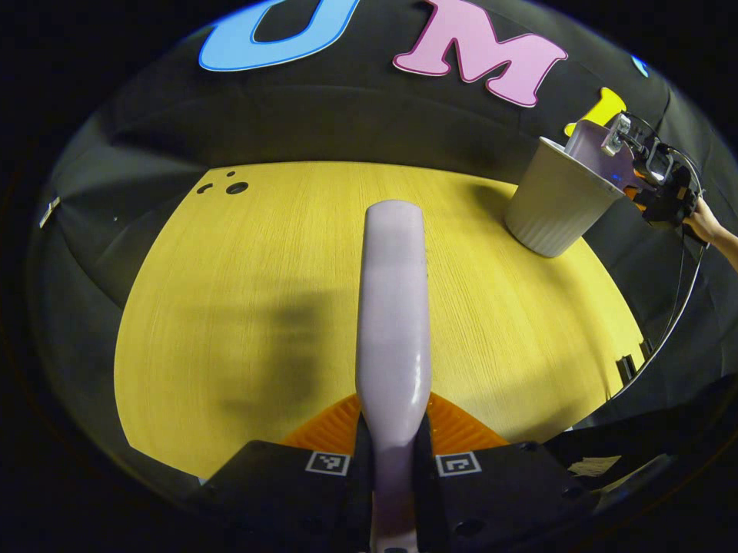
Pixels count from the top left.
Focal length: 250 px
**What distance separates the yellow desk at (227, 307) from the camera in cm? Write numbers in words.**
Thirty-one centimetres.

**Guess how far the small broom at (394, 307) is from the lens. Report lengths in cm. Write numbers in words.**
Twelve centimetres.

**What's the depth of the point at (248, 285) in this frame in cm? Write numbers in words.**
Thirty-four centimetres.

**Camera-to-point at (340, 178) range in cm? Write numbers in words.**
Fifty-five centimetres.

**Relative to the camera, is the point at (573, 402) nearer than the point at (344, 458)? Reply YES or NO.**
NO.

